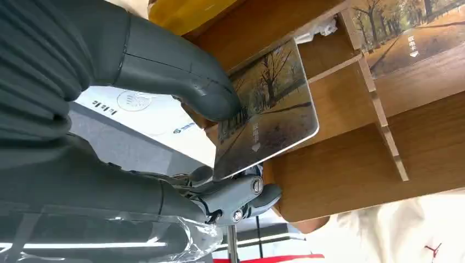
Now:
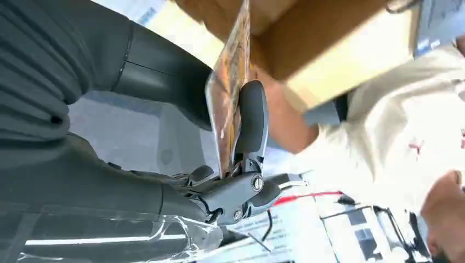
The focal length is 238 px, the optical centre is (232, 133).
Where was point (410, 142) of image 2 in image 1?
[427, 244]
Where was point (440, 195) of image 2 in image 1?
out of view
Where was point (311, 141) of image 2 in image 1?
[321, 222]
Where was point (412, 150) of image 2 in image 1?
[428, 251]
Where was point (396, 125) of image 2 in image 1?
[412, 220]
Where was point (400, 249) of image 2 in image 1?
out of view
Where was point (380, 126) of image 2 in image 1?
[395, 219]
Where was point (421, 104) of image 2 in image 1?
[440, 205]
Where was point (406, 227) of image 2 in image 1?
out of view
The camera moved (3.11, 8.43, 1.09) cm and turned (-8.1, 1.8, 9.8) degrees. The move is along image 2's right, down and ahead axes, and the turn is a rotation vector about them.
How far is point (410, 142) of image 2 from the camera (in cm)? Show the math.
Match in image 1: (427, 244)
Lens distortion: small
With the camera's turn undone = (427, 244) rotated by (8.1, -1.8, -9.8) degrees = (419, 172)
Shift in y = 172 - 142 = 30 px
Pixels from centre = 172 - 133 = 39 px
Depth = (focal length * move down - pixels from centre * move ahead) / shift = (238 * 8.43 - 39 * 1.09) / 30 = (2006.34 - 42.51) / 30 = 1963.83 / 30 = 65.5 cm
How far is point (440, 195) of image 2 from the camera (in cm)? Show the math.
Match in image 1: out of view, so can't triangulate
Estimated depth: about 63.4 cm
